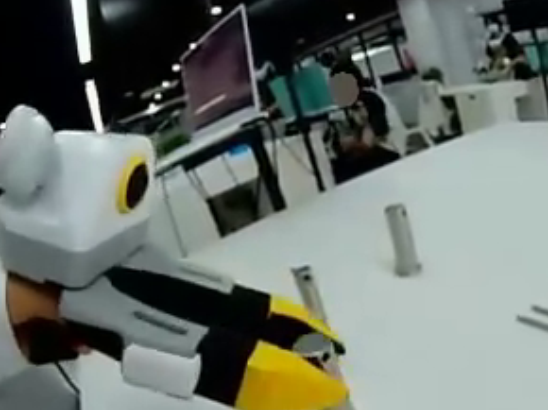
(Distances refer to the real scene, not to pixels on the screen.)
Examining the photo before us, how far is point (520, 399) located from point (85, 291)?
0.226 m

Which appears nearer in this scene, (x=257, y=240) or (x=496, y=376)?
(x=496, y=376)

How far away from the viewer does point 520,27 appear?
10.580 feet

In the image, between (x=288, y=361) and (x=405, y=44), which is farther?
(x=405, y=44)

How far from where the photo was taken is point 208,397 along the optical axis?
15.0 centimetres

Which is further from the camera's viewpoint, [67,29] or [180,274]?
[67,29]

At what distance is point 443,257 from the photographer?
0.362 m

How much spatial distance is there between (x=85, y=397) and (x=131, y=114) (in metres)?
5.643

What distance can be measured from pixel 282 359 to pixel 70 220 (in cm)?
10.7

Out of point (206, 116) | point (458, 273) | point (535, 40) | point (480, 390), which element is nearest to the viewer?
point (480, 390)

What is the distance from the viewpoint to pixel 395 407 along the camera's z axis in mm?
201

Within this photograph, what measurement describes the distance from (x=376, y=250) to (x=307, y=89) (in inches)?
67.59

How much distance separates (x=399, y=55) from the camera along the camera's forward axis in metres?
5.647

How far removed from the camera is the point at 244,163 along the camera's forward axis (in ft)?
7.090

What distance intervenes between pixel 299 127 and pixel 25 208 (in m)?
1.982

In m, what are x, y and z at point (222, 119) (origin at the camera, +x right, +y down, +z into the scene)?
(-0.119, -0.198, 0.904)

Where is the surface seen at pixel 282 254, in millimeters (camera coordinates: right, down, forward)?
(11, 64, 519)

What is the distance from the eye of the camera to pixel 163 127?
543.9 cm

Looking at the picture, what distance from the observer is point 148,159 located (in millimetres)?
187

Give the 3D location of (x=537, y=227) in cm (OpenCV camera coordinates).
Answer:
(27.3, 1.0, 35.5)

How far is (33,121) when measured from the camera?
146mm

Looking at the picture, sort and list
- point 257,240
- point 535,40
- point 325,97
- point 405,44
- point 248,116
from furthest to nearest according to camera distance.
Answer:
1. point 405,44
2. point 535,40
3. point 325,97
4. point 248,116
5. point 257,240

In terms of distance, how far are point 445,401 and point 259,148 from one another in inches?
33.69
